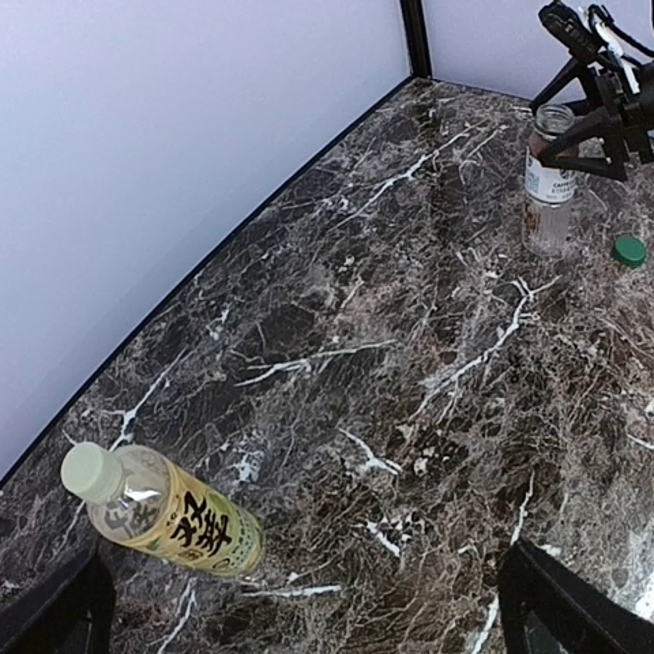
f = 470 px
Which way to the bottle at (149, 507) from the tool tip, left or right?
Left.

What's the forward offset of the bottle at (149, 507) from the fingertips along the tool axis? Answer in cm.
Estimated 11.3 centimeters.

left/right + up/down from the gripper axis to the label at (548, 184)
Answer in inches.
You'd move 9.3 inches to the right and 2.2 inches up.

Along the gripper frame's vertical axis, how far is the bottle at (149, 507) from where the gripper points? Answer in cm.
Shift 9.9 centimeters down.

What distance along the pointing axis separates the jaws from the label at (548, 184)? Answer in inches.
It's 13.8 inches.

